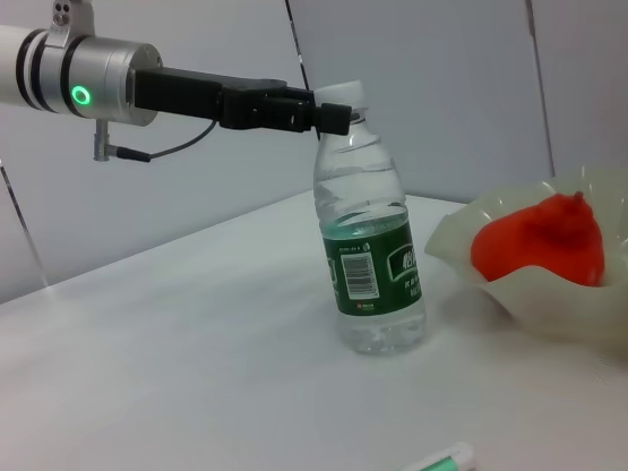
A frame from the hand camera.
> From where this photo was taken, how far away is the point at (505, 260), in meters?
approximately 0.45 meters
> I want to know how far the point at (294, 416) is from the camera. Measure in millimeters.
approximately 418 millimeters
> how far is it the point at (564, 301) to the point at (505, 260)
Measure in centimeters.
approximately 6 centimeters
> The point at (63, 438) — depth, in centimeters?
approximately 46 centimeters
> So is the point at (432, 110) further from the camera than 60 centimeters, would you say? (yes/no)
yes
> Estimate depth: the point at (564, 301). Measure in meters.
approximately 0.40 meters
